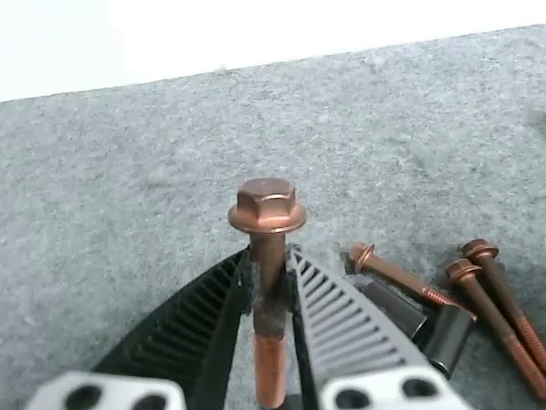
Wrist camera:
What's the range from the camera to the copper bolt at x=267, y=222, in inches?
4.5
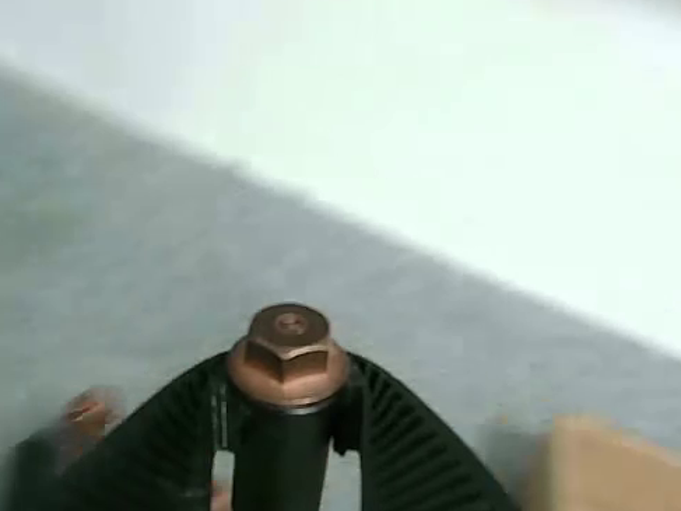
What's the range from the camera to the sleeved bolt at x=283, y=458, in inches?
4.6
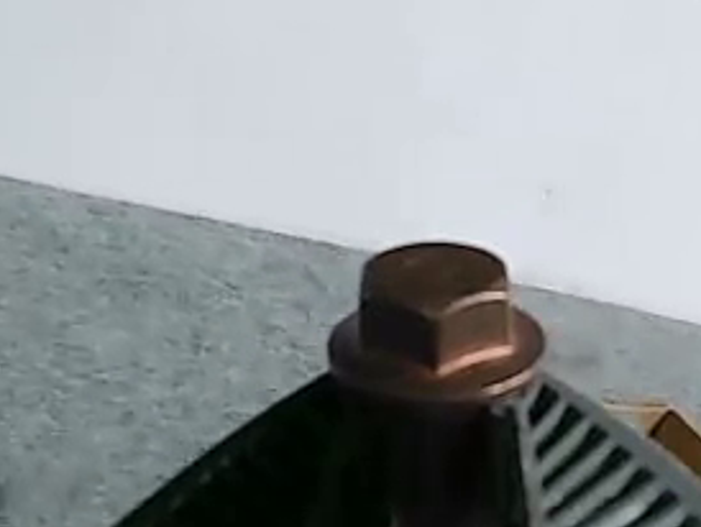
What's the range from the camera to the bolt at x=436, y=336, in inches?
4.9
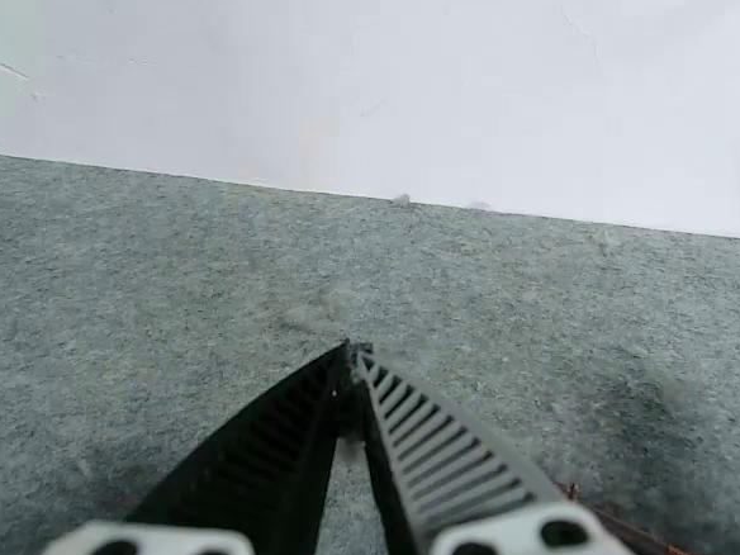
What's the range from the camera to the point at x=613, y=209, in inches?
17.9
